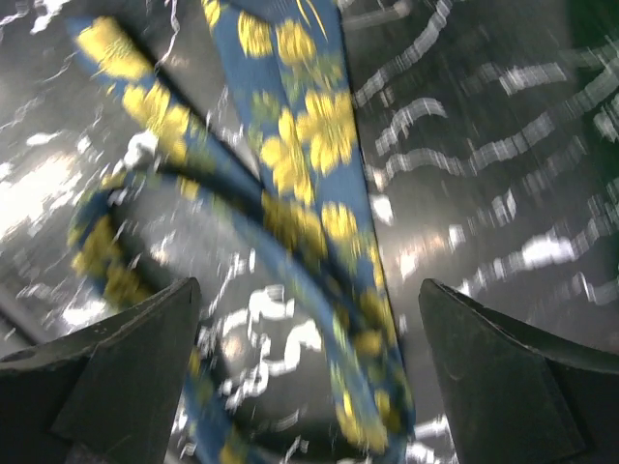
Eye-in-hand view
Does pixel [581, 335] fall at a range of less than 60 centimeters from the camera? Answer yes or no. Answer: Yes.
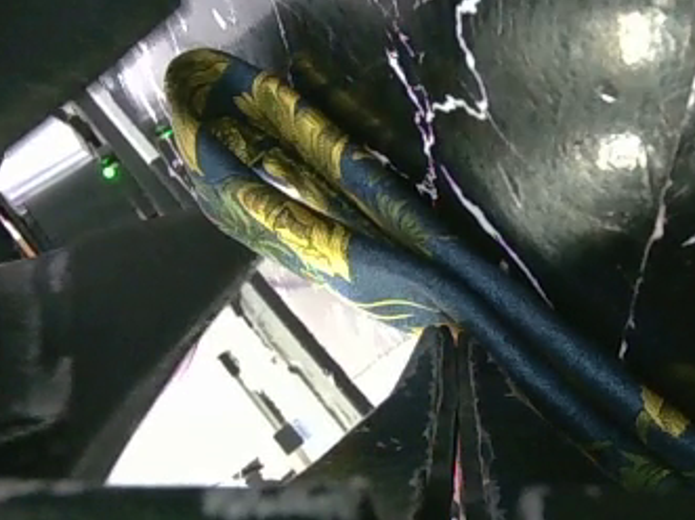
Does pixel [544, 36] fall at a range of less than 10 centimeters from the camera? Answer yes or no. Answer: Yes.
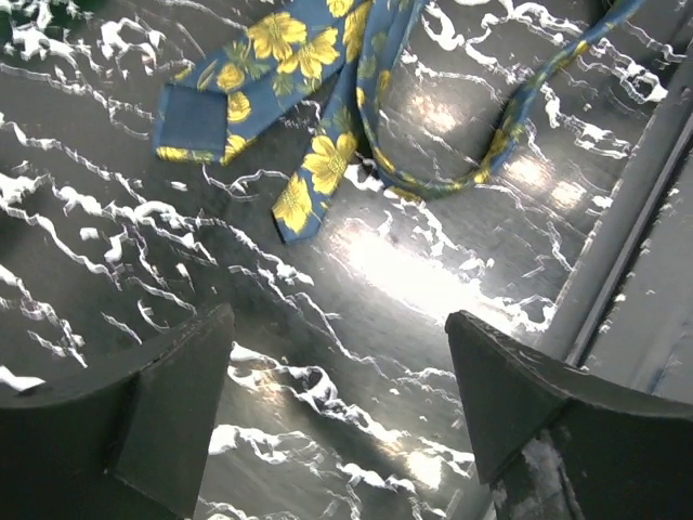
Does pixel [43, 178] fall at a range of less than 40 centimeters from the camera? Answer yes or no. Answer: Yes.
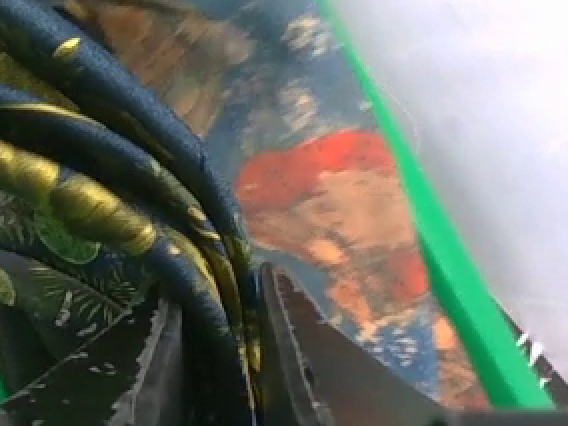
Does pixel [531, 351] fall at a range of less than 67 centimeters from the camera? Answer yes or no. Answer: Yes.
